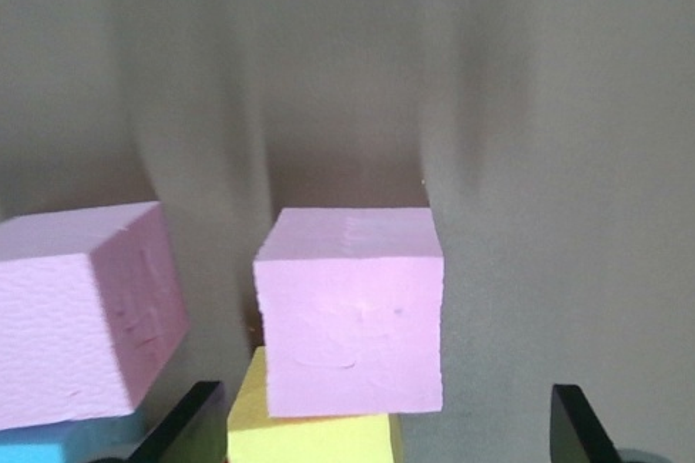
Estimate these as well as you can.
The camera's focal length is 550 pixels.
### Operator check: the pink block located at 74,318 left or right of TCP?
Pretty sure it's left.

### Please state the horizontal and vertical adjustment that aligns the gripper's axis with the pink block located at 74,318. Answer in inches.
Shift 4.0in left and 1.0in up.

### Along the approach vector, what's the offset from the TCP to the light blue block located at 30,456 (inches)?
Approximately 0.9in.

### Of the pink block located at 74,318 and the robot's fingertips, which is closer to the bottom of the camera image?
The robot's fingertips are closer to the bottom edge than the pink block located at 74,318.

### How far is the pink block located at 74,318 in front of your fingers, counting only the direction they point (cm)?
Approximately 1.5cm.

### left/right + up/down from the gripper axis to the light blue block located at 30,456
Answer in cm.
You'd move 12.7cm left and 2.7cm down.

